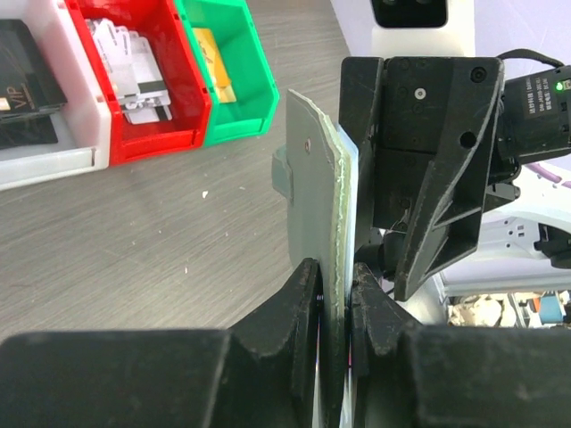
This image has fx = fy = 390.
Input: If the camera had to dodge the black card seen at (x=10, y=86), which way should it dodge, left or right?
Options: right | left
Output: right
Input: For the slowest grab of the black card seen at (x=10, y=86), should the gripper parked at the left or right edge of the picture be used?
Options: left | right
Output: right
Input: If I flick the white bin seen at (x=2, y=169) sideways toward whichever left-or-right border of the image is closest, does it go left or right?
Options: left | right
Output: left
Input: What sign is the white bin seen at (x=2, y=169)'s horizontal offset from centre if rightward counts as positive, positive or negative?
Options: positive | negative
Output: negative
